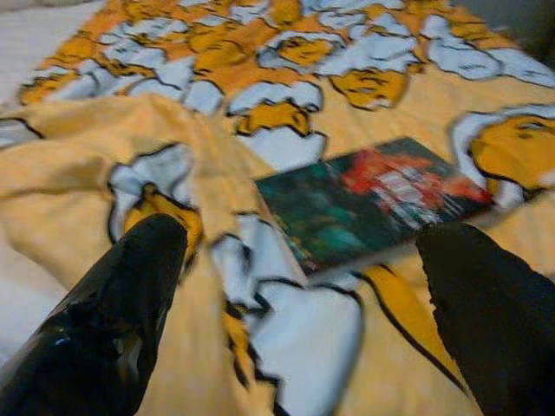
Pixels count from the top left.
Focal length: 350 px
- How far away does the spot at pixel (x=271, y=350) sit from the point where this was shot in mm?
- 230 mm.
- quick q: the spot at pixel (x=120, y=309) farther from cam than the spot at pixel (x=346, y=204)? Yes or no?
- No.
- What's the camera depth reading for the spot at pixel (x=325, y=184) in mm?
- 350 mm.
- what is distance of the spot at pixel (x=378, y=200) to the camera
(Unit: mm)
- 327 mm.
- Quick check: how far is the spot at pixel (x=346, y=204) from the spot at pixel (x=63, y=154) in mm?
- 260 mm.
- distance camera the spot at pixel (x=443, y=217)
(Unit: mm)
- 308 mm.
